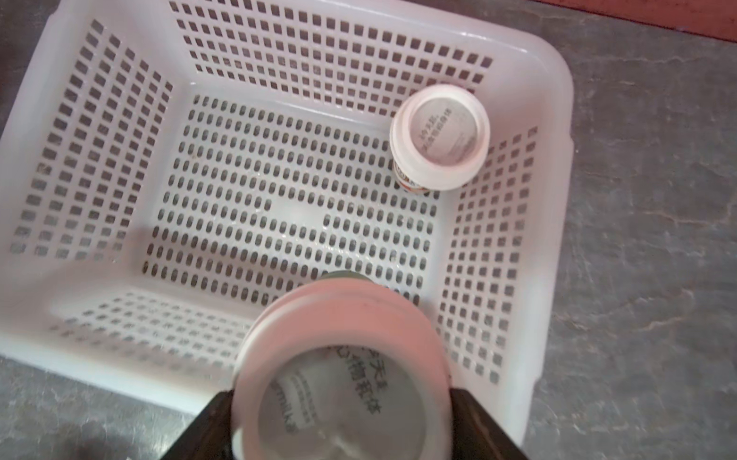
Q1. From the camera's viewpoint, is pixel column 483, row 16 closer in than pixel column 464, row 124?
A) Yes B) No
A1. B

Q2. If I'm looking through this camera, how far away is pixel column 440, row 27?
A) 22.1 centimeters B) 10.1 centimeters C) 4.6 centimeters D) 48.7 centimeters
A2. A

Q3. For this image, is the camera closer to pixel column 305, row 63 or not, when compared with pixel column 541, row 122?
A) No B) Yes
A3. A

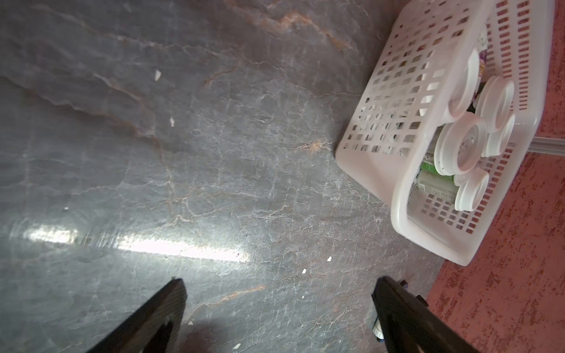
Q4. From the camera's viewpoint, is pixel column 273, row 337 closer in than pixel column 48, row 179?
A) No B) Yes
A4. A

Q5. If I'm looking through this camera, how far away is pixel column 346, row 281?
A) 34.2 centimeters B) 15.7 centimeters C) 7.2 centimeters
A5. A

Q6. For this image, is the camera closer to pixel column 244, row 122 or not, when compared with pixel column 355, row 188?
A) No B) Yes
A6. B

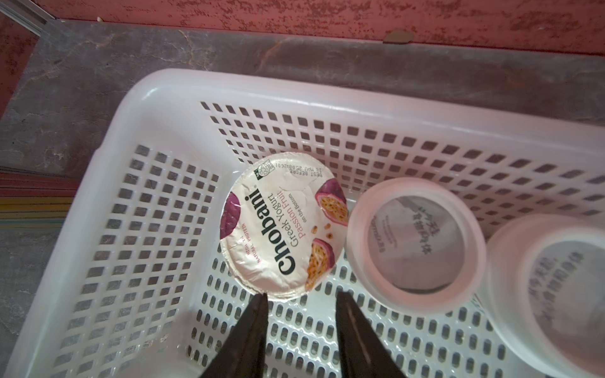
Q7. From the camera's viewpoint, is pixel column 340, row 323 closer in than pixel column 110, row 314?
A) No B) Yes
A7. B

Q8. If I'm looking through this camera, how far away is pixel column 84, row 195?
A) 61.0 centimeters B) 13.6 centimeters C) 28.8 centimeters D) 6.4 centimeters
A8. B

Q9. For this image, is the camera closer to pixel column 233, row 272 or not, when compared with pixel column 321, row 295?
A) Yes B) No
A9. A

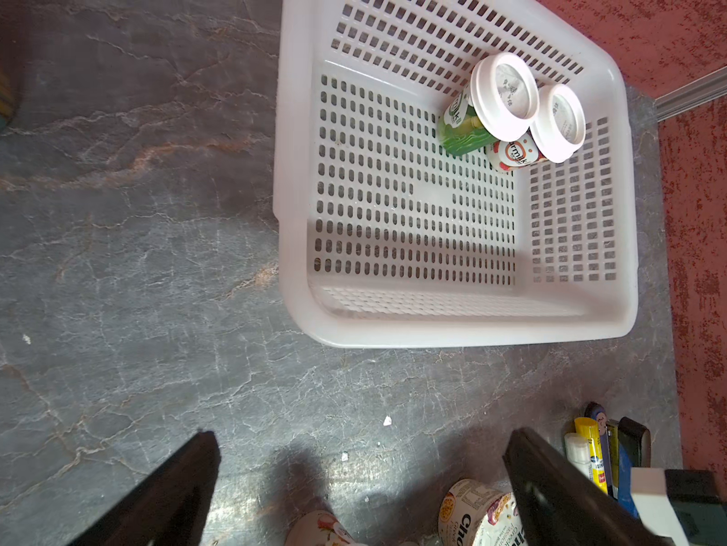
Q10. From the camera's viewpoint, is pixel column 405, row 216 closer in than pixel column 4, row 452?
A) No B) Yes
A10. A

Q11. If I'm looking through this camera, how far away is pixel column 721, row 171?
A) 86.1 centimeters B) 56.0 centimeters
A11. B

Q12. For this image, is the camera closer to pixel column 151, row 200 or not, when compared with pixel column 212, row 461?
A) Yes B) No
A12. B

